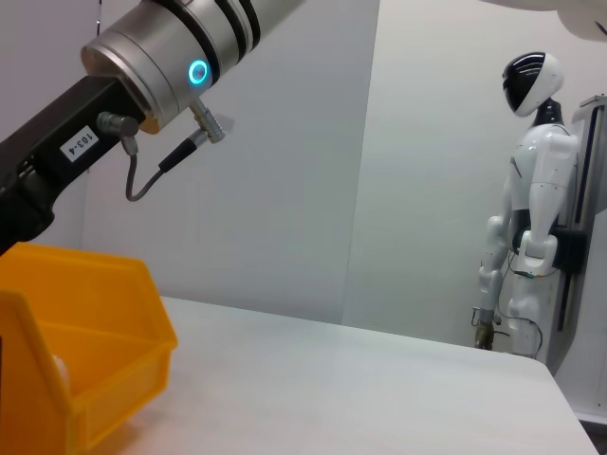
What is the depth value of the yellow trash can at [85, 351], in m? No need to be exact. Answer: 0.45 metres.
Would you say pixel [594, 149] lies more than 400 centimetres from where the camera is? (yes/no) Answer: No.
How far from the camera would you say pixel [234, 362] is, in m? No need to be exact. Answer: 0.59 metres.
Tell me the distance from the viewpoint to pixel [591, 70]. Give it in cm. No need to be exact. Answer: 242 centimetres.
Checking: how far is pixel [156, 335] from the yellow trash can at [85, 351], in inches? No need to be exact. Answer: 2 inches.
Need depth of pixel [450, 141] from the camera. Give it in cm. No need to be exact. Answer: 252 centimetres.
